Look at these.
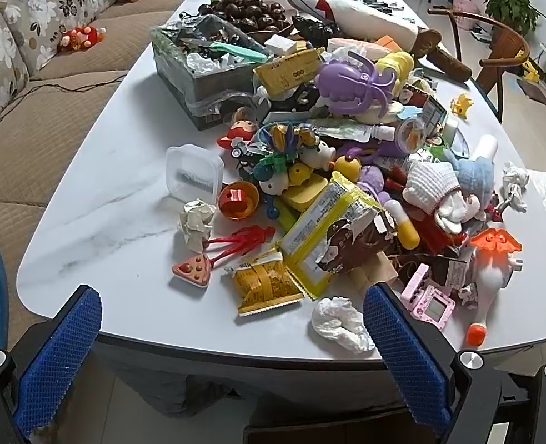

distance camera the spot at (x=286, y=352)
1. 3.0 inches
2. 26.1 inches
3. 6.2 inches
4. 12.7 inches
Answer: 4
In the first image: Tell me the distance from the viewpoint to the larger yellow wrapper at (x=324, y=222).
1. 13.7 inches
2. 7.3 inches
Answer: 1
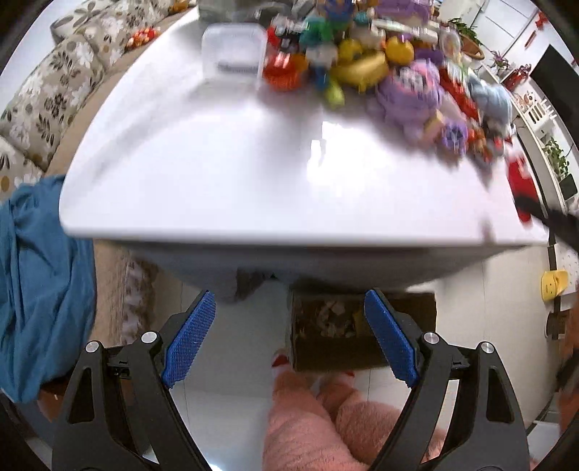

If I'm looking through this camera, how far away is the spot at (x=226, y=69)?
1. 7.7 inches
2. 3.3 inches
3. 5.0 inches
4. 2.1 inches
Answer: 1
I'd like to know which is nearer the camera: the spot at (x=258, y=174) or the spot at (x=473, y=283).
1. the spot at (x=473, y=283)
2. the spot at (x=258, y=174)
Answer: 2
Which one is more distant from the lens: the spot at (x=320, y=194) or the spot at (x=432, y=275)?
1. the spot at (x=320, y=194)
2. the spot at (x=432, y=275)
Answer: 2
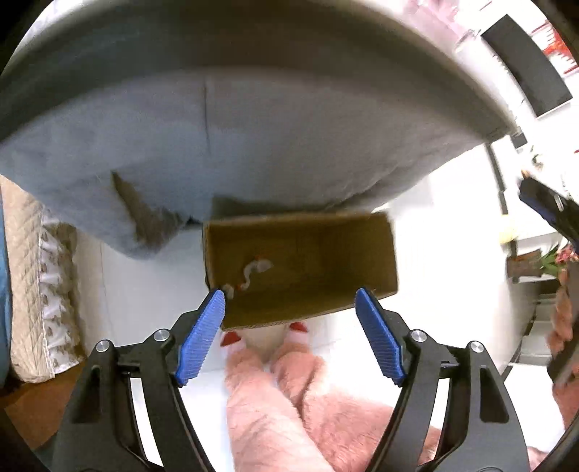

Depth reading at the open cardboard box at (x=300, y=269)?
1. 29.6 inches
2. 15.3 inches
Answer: 1
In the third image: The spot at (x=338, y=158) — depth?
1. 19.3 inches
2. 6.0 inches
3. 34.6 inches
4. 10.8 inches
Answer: 4
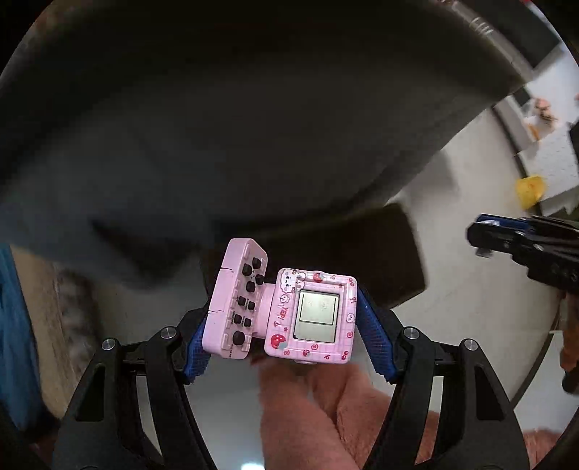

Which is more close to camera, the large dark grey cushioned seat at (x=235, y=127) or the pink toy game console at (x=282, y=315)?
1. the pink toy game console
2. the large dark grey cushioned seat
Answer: 1
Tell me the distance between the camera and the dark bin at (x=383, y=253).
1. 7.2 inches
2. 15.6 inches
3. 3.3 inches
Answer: 2
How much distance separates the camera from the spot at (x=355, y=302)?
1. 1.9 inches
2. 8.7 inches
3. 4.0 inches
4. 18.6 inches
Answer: 3
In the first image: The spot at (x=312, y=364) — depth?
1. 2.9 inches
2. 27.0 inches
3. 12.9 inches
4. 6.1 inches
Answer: 3
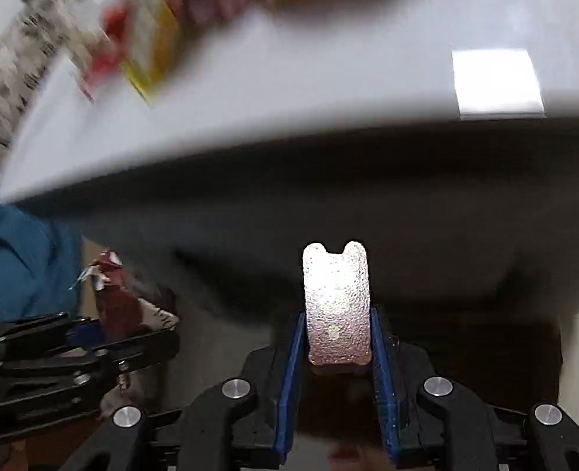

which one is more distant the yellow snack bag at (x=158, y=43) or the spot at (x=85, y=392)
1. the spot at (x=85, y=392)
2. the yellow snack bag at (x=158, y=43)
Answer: 2
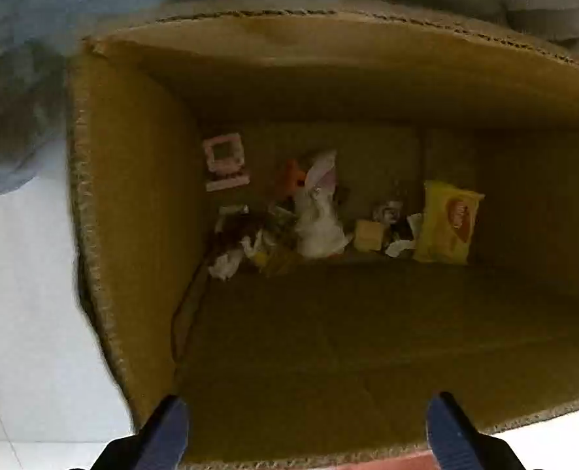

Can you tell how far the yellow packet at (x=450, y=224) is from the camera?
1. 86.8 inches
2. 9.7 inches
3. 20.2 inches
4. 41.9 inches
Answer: 3
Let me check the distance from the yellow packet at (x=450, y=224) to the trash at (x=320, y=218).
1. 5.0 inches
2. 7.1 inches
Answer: 2
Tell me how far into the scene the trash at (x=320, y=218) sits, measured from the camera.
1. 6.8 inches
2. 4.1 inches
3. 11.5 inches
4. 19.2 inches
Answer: 4
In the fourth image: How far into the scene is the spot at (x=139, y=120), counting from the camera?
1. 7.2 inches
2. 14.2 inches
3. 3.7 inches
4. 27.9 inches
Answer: 3
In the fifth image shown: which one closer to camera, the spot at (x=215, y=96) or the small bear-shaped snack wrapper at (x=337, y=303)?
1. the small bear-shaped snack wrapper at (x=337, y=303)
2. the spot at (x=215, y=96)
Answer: 1
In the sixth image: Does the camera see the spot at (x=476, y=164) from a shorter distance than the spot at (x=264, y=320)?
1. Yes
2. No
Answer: 2
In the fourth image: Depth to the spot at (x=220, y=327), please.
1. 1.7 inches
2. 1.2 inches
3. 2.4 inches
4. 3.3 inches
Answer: 4
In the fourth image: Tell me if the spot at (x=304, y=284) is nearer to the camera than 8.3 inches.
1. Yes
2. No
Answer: 1
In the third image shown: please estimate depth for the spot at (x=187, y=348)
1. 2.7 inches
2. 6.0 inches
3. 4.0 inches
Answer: 1
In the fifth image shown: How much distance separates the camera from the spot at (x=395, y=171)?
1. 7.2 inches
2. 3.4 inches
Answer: 1
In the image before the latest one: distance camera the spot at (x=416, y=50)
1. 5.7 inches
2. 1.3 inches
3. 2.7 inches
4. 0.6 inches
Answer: 1
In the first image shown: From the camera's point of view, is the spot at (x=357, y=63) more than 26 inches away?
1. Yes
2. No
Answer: 2
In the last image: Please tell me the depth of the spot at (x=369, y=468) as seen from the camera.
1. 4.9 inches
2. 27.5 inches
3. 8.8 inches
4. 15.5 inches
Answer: 4
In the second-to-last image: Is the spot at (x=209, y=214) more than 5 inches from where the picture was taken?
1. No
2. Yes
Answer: 2
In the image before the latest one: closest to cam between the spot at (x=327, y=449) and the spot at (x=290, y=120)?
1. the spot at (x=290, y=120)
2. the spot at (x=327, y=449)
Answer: 1
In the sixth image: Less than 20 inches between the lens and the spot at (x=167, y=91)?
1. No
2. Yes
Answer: 2
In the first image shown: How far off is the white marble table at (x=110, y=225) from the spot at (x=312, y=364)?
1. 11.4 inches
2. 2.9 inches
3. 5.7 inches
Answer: 1
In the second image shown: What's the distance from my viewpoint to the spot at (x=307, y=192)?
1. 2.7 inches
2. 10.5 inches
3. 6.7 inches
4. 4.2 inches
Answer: 3
